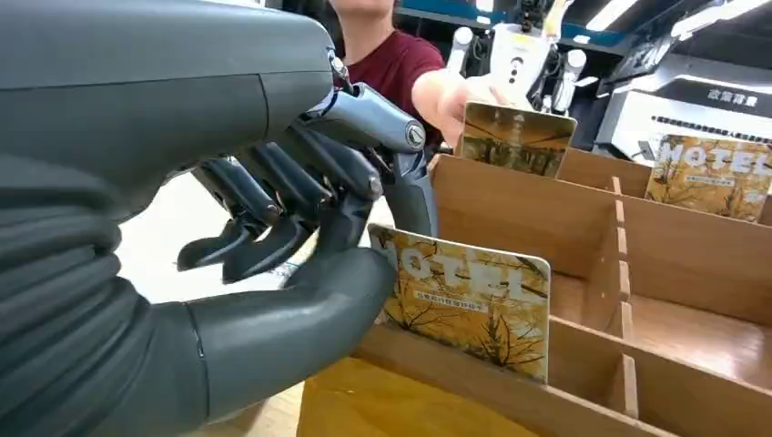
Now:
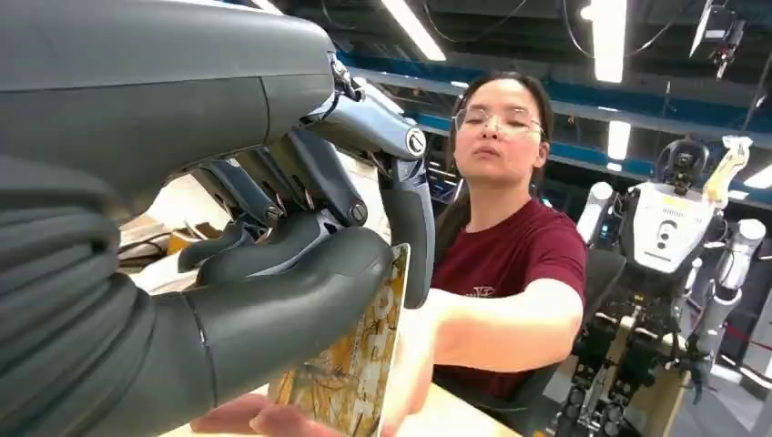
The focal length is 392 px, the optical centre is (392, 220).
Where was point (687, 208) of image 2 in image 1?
[531, 44]
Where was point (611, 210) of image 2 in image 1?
[472, 53]
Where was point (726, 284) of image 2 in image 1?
[558, 107]
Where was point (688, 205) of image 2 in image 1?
[531, 41]
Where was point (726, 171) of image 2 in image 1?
[560, 6]
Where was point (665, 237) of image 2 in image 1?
[514, 72]
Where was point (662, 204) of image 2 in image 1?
[512, 43]
